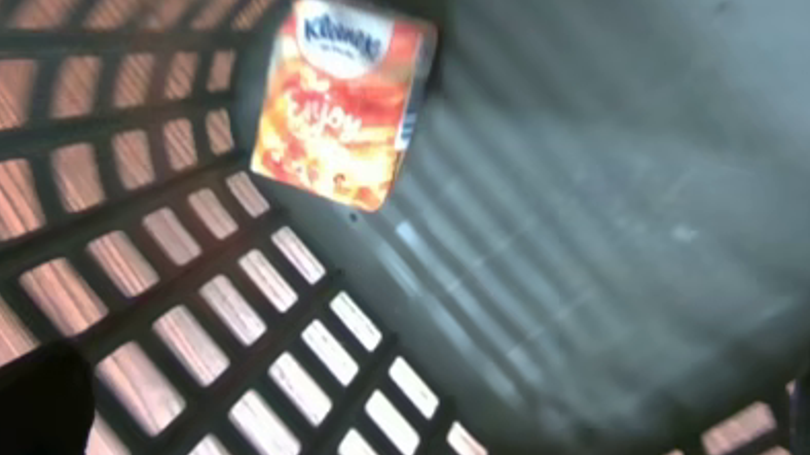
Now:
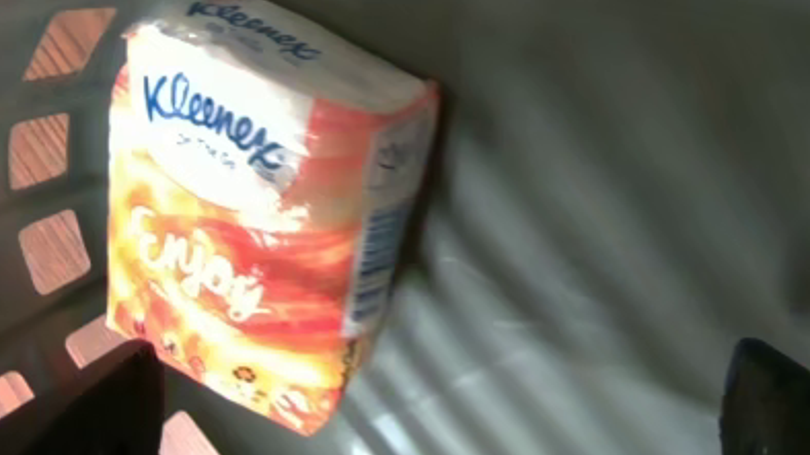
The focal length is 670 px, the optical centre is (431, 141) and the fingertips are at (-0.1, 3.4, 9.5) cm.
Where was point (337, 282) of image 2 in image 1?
[396, 114]
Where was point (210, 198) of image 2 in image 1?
[337, 75]
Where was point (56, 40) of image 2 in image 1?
[250, 5]
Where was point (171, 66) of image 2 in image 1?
[322, 11]
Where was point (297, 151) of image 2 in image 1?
[386, 44]
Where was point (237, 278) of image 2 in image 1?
[347, 117]
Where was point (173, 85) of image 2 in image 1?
[322, 20]
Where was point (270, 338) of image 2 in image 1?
[359, 151]
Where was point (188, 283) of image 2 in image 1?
[317, 125]
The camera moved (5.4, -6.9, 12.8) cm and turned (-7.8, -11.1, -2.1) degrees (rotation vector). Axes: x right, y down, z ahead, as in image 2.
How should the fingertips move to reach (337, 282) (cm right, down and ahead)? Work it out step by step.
In image 1: (396, 114)
Lens distortion: small
Without the rotation = (396, 114) rotated by (7.8, 11.1, 2.1) degrees = (530, 22)
Disparity in y = 22 - 282 = -260 px
Pixels from centre = 22 - 141 = -119 px
Depth = (focal length * move down - pixels from centre * move ahead) / disparity = (670 * (-6.9) - (-119) * 12.8) / (-260) = (-4623 - (-1523.2)) / (-260) = -3099.8 / (-260) = 11.9 cm
Right of the camera = (x - centre x) * depth / focal length = (337 - 431) * 11.9 / 670 = -1.7 cm
Down from the camera = (y - centre y) * depth / focal length = (282 - 141) * 11.9 / 670 = 2.5 cm
From the fingertips = (right, down, depth) - fingertips = (-1.7, 2.5, 11.9) - (-0.1, 3.4, 9.5) = (-1.6, -0.9, 2.4) cm
Would closing now pinch that exact spot? no
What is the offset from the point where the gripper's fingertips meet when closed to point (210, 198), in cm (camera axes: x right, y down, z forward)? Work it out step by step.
In image 1: (337, 75)
Lens distortion: small
Without the rotation = (337, 75) rotated by (7.8, 11.1, 2.1) degrees = (471, -19)
Disparity in x = 471 - 210 = 261 px
Pixels from centre = 471 - 431 = 40 px
Depth = (focal length * move right - pixels from centre * move ahead) / disparity = (670 * 5.4 - 40 * 12.8) / 261 = (3618 - 512) / 261 = 3106 / 261 = 11.9 cm
Right of the camera = (x - centre x) * depth / focal length = (210 - 431) * 11.9 / 670 = -3.9 cm
Down from the camera = (y - centre y) * depth / focal length = (198 - 141) * 11.9 / 670 = 1.0 cm
From the fingertips = (right, down, depth) - fingertips = (-3.9, 1.0, 11.9) - (-0.1, 3.4, 9.5) = (-3.8, -2.4, 2.4) cm
Would closing now pinch that exact spot? no
